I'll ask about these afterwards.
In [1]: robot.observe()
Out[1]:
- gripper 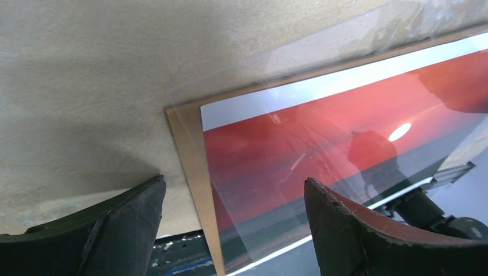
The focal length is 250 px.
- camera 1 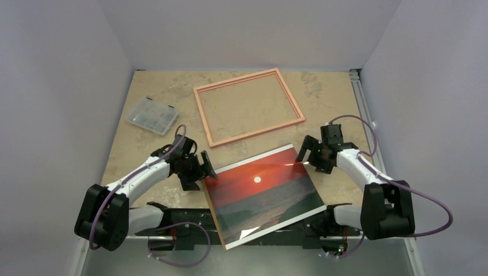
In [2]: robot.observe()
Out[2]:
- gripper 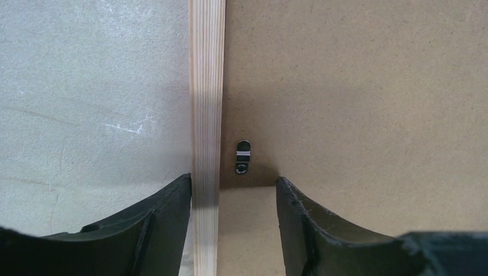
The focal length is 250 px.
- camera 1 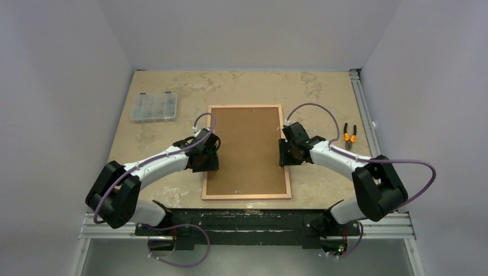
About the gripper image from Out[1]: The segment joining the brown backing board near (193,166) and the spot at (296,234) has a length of 25.1 cm.
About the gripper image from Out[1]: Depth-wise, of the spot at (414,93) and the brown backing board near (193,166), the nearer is the brown backing board near (193,166).
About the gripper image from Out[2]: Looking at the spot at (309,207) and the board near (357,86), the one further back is the board near (357,86).
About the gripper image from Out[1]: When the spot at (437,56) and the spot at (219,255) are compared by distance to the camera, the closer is the spot at (437,56).
